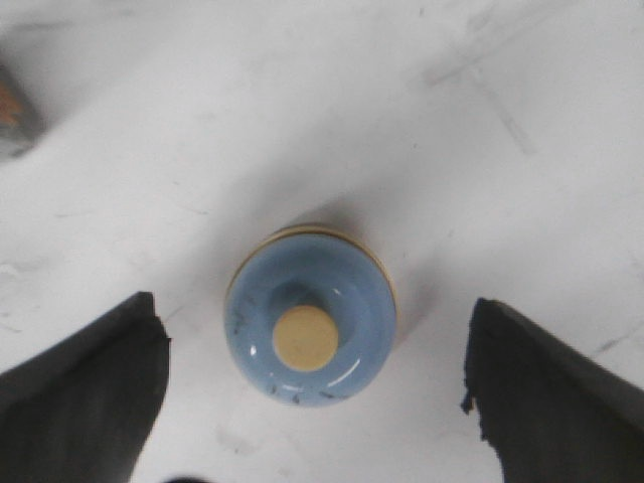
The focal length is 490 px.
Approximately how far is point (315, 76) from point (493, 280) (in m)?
0.103

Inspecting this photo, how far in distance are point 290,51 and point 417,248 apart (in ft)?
0.292

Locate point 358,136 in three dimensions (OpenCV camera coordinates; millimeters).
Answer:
(14, -32, 189)

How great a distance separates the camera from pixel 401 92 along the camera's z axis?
0.188m

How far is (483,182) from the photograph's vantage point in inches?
7.43

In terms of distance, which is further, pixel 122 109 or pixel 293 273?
pixel 122 109

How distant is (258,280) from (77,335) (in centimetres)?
7.6

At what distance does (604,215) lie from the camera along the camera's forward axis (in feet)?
0.619

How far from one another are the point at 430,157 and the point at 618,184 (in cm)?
7.2

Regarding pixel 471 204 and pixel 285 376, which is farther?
pixel 471 204

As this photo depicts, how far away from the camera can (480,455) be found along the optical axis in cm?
19.0

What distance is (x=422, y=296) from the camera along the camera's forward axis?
190 mm

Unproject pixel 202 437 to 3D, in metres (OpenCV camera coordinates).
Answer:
(-0.046, 0.084, 0.191)

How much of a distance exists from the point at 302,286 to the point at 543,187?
102 mm

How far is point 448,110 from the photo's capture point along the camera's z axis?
188 mm

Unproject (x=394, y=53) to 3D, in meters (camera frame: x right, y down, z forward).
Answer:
(0.027, -0.062, 0.187)

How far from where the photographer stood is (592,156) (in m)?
0.188

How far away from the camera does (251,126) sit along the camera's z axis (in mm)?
189

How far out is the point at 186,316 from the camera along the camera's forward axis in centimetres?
19.1

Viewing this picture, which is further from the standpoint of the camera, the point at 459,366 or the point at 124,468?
the point at 459,366

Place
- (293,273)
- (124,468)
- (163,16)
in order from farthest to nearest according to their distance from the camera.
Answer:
(163,16) → (293,273) → (124,468)

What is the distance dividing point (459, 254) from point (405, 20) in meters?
0.091

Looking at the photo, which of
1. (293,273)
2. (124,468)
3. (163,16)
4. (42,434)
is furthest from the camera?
(163,16)
